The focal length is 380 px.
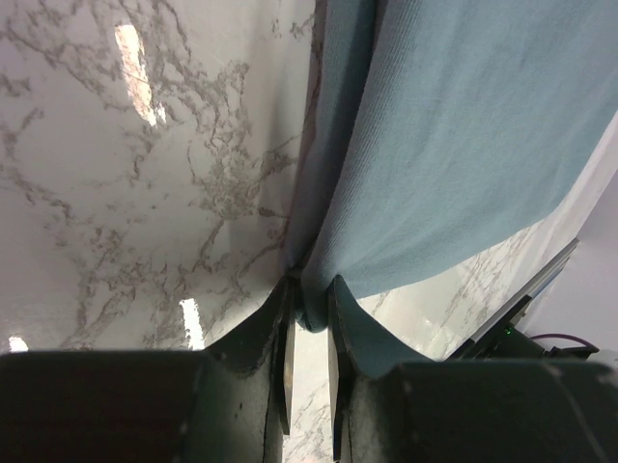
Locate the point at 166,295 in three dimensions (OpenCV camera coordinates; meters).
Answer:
(-0.045, 0.019, 0.115)

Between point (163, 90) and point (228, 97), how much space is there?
1.7cm

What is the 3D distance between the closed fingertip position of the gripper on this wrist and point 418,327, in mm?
191

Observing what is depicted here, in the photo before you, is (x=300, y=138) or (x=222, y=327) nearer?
(x=300, y=138)

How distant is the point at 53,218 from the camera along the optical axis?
82 millimetres

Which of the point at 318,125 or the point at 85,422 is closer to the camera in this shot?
the point at 85,422

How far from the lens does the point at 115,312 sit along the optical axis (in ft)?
0.347

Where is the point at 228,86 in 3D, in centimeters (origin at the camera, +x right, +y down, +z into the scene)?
(-2.1, -3.7, 9.4)

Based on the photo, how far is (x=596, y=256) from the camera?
717mm

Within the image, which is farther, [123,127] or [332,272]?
[332,272]

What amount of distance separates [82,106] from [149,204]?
0.091 ft

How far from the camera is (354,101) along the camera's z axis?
0.118 meters

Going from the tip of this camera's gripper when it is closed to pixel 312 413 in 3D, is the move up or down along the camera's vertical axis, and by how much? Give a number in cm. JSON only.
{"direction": "down", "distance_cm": 10.0}

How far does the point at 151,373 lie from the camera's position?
1.28 inches

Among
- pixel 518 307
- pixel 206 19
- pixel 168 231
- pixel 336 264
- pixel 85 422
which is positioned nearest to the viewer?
pixel 85 422

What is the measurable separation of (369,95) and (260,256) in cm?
6.5

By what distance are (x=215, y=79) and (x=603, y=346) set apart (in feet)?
3.179

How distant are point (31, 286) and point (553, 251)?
660 mm

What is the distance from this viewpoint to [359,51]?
0.357 feet

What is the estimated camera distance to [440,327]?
35.9cm

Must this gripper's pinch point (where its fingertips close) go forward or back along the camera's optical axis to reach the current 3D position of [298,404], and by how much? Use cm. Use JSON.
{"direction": "forward", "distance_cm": 7.8}

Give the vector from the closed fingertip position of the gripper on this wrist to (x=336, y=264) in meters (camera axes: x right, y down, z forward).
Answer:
(0.010, -0.007, -0.011)

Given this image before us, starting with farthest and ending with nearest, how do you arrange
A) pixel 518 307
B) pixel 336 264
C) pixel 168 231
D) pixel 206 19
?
1. pixel 518 307
2. pixel 336 264
3. pixel 168 231
4. pixel 206 19

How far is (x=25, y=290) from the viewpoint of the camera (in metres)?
0.086

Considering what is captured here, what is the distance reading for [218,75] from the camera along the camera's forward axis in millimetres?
91

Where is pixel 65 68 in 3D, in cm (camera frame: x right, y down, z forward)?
(-4.7, -3.1, 7.0)

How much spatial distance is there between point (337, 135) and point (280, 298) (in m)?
0.055
